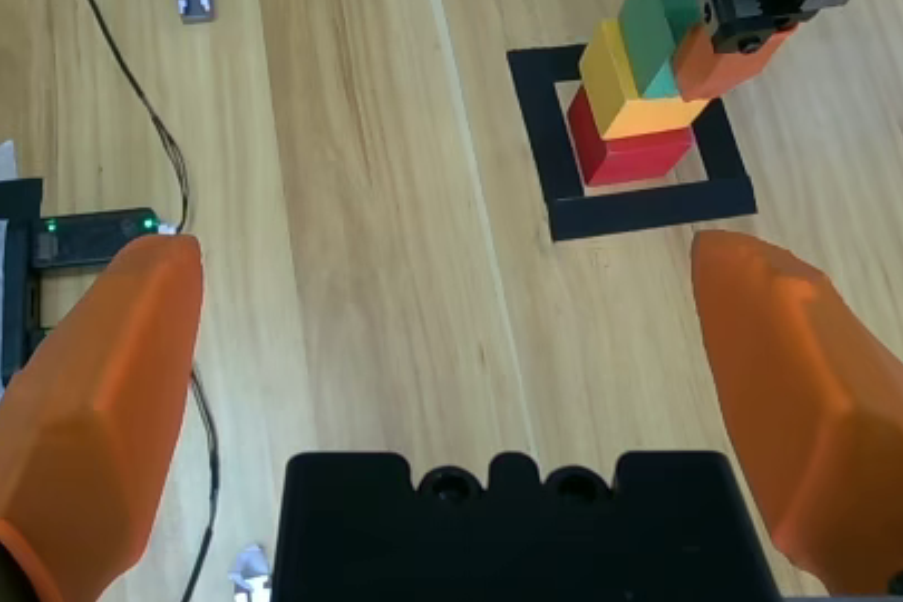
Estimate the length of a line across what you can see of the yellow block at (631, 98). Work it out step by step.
Real size ≈ 4.9 cm
Opposite edges: (582, 54), (666, 130)
Apparent size = √((666 - 582)² + (130 - 54)²) = 113 px
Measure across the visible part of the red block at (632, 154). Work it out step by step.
Real size ≈ 4.8 cm
Opposite edges: (572, 132), (670, 168)
Apparent size = √((670 - 572)² + (168 - 132)²) = 104 px
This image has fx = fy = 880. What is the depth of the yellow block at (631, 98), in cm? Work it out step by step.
Depth = focal length · real size / apparent size = 880 · 4.9 / 113 = 38.2 cm
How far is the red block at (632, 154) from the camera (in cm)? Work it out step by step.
Depth = focal length · real size / apparent size = 880 · 4.8 / 104 = 40.6 cm
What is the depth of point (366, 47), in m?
0.435
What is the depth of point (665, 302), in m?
0.400
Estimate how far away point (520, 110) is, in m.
0.429
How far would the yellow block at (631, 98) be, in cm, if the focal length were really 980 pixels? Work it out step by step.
Depth = focal length · real size / apparent size = 980 · 4.9 / 113 = 42.5 cm
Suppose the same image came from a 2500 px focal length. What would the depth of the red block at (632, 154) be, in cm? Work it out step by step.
Depth = focal length · real size / apparent size = 2500 · 4.8 / 104 = 115.4 cm
